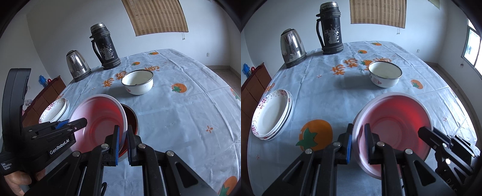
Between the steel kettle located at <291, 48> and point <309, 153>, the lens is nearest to point <309, 153>.
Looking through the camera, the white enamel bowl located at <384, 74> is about thirty-one centimetres away.
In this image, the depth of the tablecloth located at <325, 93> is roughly twenty-six centimetres.
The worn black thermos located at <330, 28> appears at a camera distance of thirty-five centimetres.
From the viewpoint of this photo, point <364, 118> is eleven centimetres away.
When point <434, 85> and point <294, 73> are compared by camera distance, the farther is point <294, 73>.
